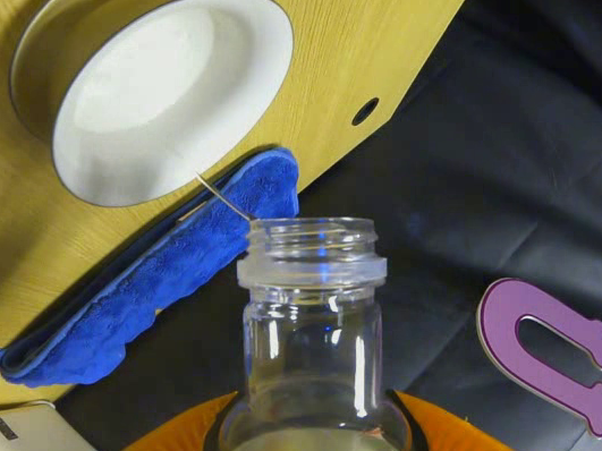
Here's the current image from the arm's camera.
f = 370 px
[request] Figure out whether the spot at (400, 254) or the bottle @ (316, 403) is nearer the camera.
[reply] the bottle @ (316, 403)
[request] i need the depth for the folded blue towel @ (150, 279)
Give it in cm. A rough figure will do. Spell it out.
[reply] thirty-one centimetres
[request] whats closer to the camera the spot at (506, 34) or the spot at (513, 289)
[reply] the spot at (513, 289)
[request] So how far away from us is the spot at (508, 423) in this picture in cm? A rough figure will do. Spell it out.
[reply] forty-two centimetres
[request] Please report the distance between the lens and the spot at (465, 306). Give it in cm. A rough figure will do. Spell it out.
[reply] forty-eight centimetres
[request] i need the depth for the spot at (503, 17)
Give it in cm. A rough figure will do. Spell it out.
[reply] fifty-three centimetres
